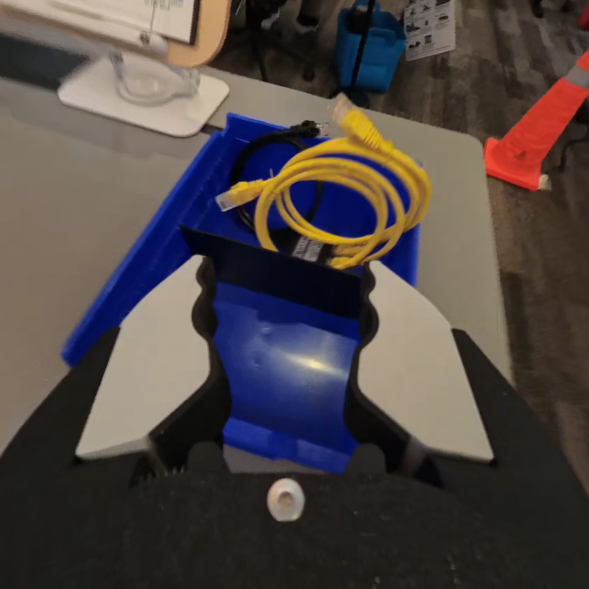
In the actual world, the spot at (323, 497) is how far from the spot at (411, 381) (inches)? 1.4 in
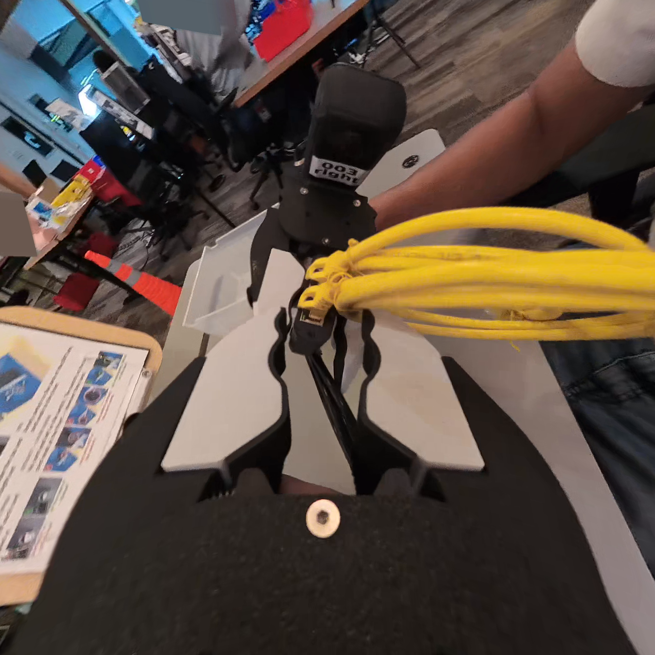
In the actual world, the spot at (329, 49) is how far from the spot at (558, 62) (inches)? 60.5 in
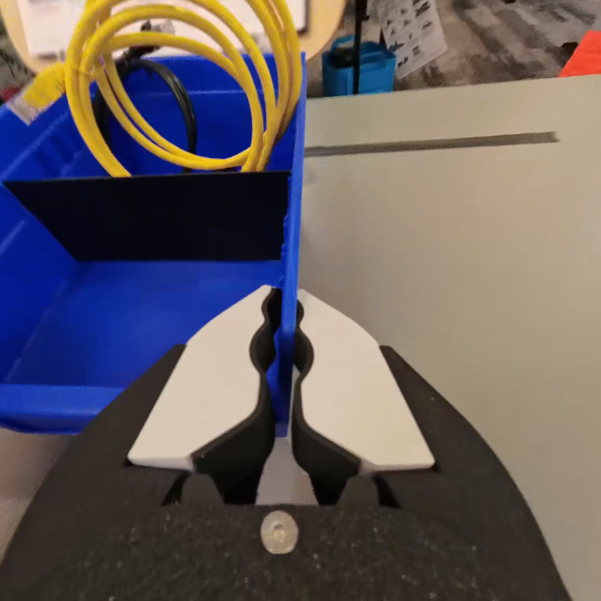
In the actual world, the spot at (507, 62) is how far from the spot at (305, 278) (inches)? 113.2 in
